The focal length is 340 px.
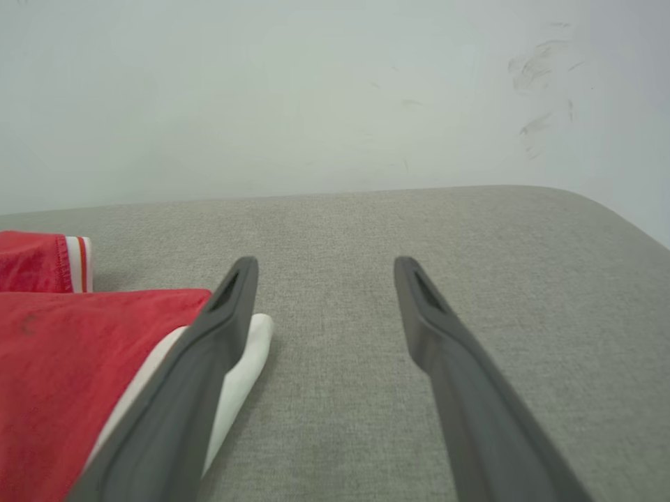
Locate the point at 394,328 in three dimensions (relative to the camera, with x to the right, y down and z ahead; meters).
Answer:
(0.039, 0.051, 0.225)

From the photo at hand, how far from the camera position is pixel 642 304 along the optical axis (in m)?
0.245

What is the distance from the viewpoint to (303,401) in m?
0.184

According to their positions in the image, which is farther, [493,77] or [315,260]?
[493,77]

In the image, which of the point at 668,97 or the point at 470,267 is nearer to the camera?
the point at 470,267

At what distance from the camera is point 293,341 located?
21.5cm

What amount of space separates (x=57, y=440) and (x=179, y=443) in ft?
0.367

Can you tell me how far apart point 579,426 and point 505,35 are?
52.4cm

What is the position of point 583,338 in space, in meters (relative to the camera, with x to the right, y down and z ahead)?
(0.160, 0.057, 0.221)

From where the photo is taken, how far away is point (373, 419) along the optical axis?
0.579 feet

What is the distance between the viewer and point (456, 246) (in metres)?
0.304

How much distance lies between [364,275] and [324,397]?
107mm

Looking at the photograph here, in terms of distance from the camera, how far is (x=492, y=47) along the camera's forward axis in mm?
494

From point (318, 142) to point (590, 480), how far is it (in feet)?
1.698

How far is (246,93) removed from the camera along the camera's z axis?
1.692ft

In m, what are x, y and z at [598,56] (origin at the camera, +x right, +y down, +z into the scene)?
(0.397, -0.293, 0.504)

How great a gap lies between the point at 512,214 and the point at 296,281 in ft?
0.796

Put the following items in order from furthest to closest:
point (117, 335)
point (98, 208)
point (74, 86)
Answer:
point (74, 86)
point (98, 208)
point (117, 335)

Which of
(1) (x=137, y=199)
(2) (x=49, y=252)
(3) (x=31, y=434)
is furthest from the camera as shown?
(1) (x=137, y=199)

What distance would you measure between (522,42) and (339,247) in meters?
0.447

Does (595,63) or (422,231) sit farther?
(595,63)

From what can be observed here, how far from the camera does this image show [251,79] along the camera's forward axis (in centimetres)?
50.6

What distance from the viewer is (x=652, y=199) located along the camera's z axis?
2.078 ft
